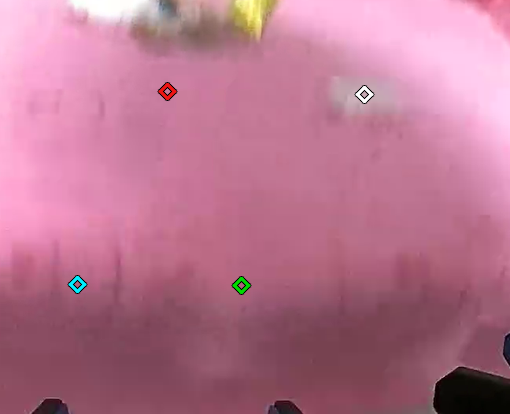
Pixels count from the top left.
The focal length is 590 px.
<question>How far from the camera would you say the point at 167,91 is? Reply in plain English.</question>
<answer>Estimated at 28.5 cm.</answer>
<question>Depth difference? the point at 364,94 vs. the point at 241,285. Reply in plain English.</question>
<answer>Roughly 14.7 cm.</answer>
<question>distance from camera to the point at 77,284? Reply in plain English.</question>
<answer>Looks like 17.7 cm.</answer>
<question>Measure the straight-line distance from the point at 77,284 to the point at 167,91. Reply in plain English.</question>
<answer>Somewhere around 13.5 cm.</answer>
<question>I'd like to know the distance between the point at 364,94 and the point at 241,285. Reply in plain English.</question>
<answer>It comes to 18.7 cm.</answer>
